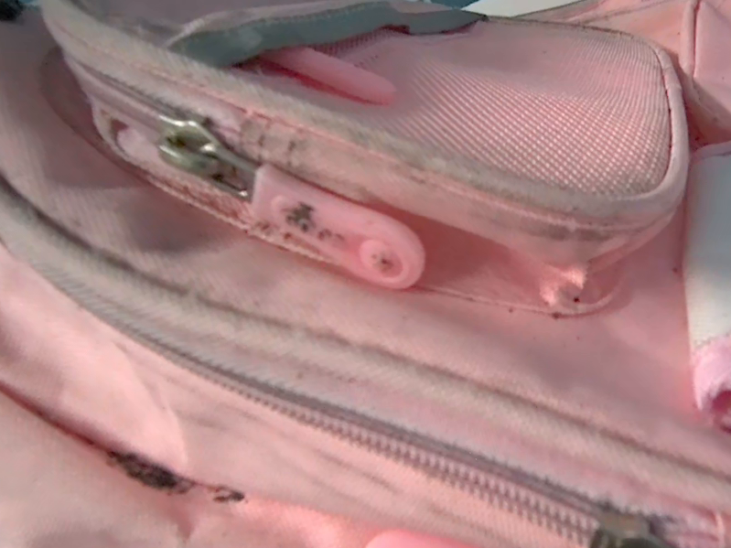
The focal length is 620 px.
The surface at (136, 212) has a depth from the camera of 13cm.
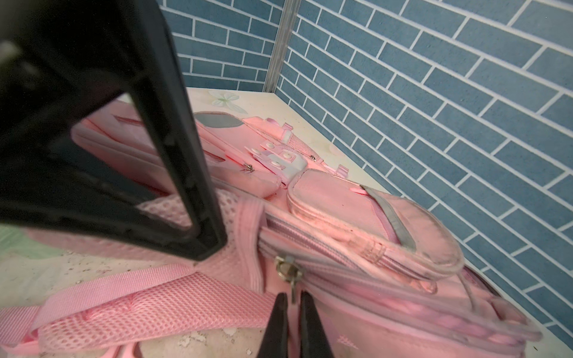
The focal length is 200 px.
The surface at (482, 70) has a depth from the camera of 38cm.
